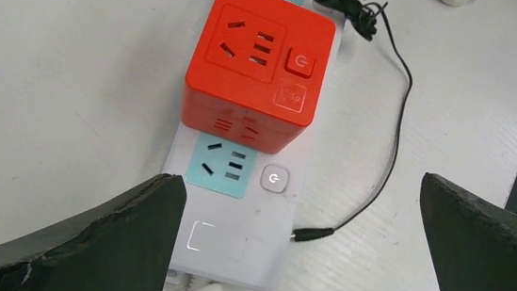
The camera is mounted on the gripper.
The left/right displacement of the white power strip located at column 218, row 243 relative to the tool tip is 43 mm to the left.
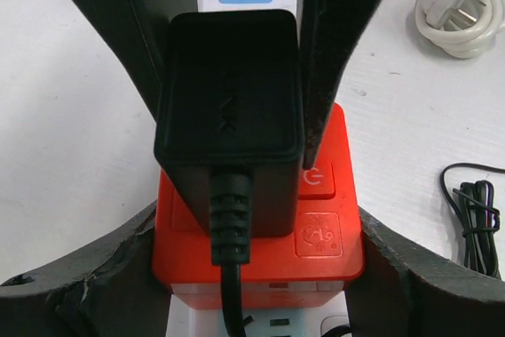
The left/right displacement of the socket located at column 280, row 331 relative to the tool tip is 9 mm to the right.
